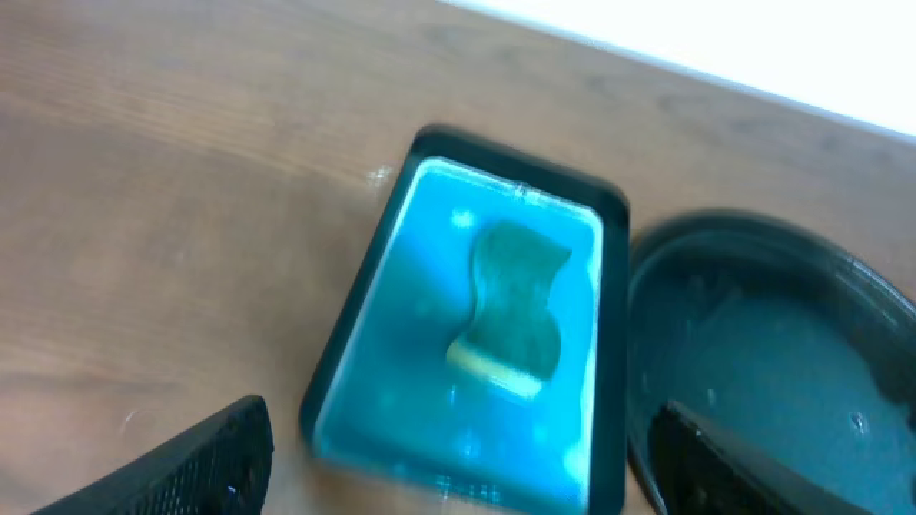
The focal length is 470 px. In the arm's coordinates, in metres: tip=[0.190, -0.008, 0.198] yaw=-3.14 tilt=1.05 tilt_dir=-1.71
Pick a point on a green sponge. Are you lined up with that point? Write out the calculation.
Green sponge: pixel (507, 348)
Spot straight below the gripper: (373, 504)
Offset right in the image ≈ 0.074 m
Offset up in the image ≈ 0.090 m
Image right, in the arm's axes = (cos(yaw), sin(yaw)) = (cos(-3.14), sin(-3.14)) = (-1.000, -0.002)
Image up, in the arm's axes = (-sin(yaw), cos(yaw)) = (0.002, -1.000)
Move = offset right × image right + offset up × image up = 0.074 × (-1.000, -0.002) + 0.090 × (0.002, -1.000) = (-0.074, -0.090) m
Goal = tip + move = (0.190, -0.008) + (-0.074, -0.090) = (0.116, -0.098) m
Length of the move = √((-0.074)² + (-0.090)²) = 0.117 m
Lined up (within 0.02 m)? 0.117 ≥ 0.02, so no
